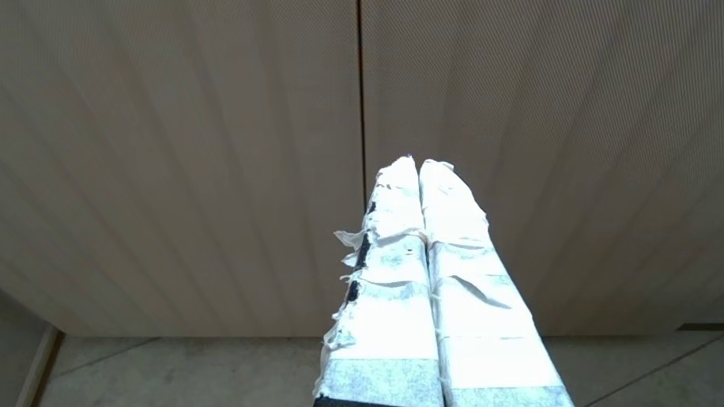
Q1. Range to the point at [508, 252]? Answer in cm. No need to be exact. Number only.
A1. 52

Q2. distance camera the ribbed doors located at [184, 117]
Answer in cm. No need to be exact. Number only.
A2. 36

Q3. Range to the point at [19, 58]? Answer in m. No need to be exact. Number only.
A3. 0.32

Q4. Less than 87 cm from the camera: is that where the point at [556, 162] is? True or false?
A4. true

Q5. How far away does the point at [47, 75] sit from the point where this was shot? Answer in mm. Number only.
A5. 331

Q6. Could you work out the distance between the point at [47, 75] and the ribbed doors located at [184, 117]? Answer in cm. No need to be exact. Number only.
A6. 9

